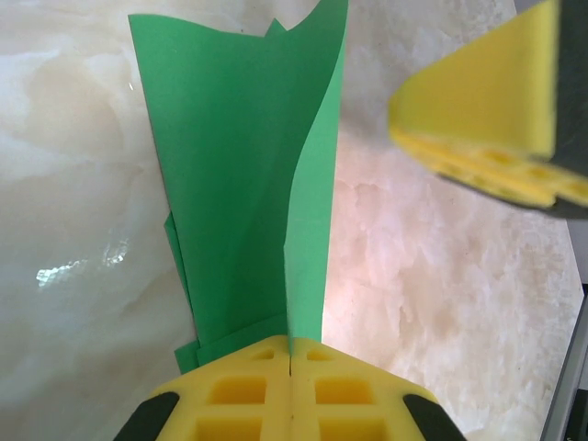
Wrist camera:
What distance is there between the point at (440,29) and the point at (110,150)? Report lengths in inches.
9.9 inches
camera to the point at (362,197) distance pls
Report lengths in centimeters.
16.8 centimeters
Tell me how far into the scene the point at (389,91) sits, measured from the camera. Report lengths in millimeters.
196 millimeters
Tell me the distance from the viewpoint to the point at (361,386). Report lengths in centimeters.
7.0 centimeters
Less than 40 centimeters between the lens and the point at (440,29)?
yes
